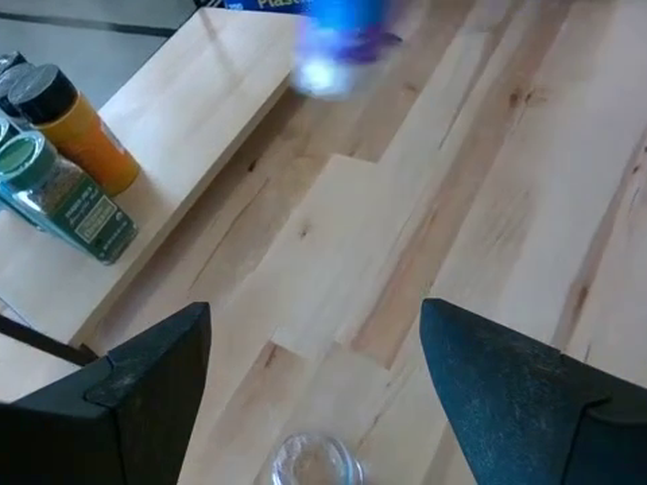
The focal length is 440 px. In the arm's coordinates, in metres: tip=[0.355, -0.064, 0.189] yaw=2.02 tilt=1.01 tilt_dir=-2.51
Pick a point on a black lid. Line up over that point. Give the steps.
Black lid: at (42, 94)
Spot straight below the gripper: (379, 463)
Gap right in the image ≈ -0.196 m
Gap up in the image ≈ 0.229 m
Image right, in the arm's axes = (cos(yaw), sin(yaw)) = (cos(2.02), sin(2.02)) = (-0.434, 0.901)
Image up, in the arm's axes = (-sin(yaw), cos(yaw)) = (-0.901, -0.434)
Move = gap right × image right + gap up × image up = -0.196 × (-0.434, 0.901) + 0.229 × (-0.901, -0.434) = (-0.121, -0.276) m
Goal = tip + move = (0.355, -0.064) + (-0.121, -0.276) = (0.234, -0.340) m
Length of the move = √((-0.121)² + (-0.276)²) = 0.301 m
Lined up to begin with (within 0.02 m)? 0.301 ≥ 0.02, so no
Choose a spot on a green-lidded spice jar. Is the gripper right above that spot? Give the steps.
Green-lidded spice jar: at (50, 186)
Spot straight below the gripper: (379, 463)
Gap right in the image ≈ -0.182 m
Gap up in the image ≈ 0.155 m
Image right, in the arm's axes = (cos(yaw), sin(yaw)) = (cos(2.02), sin(2.02)) = (-0.434, 0.901)
Image up, in the arm's axes = (-sin(yaw), cos(yaw)) = (-0.901, -0.434)
Move = gap right × image right + gap up × image up = -0.182 × (-0.434, 0.901) + 0.155 × (-0.901, -0.434) = (-0.061, -0.231) m
Goal = tip + move = (0.355, -0.064) + (-0.061, -0.231) = (0.294, -0.295) m
Length of the move = √((-0.061)² + (-0.231)²) = 0.239 m
Lined up (within 0.02 m)? 0.239 ≥ 0.02, so no
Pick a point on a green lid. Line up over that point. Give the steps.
Green lid: at (27, 156)
Spot straight below the gripper: (379, 463)
Gap right in the image ≈ -0.184 m
Gap up in the image ≈ 0.162 m
Image right, in the arm's axes = (cos(yaw), sin(yaw)) = (cos(2.02), sin(2.02)) = (-0.434, 0.901)
Image up, in the arm's axes = (-sin(yaw), cos(yaw)) = (-0.901, -0.434)
Move = gap right × image right + gap up × image up = -0.184 × (-0.434, 0.901) + 0.162 × (-0.901, -0.434) = (-0.066, -0.236) m
Goal = tip + move = (0.355, -0.064) + (-0.066, -0.236) = (0.289, -0.300) m
Length of the move = √((-0.066)² + (-0.236)²) = 0.245 m
Lined up to begin with (within 0.02 m)? 0.245 ≥ 0.02, so no
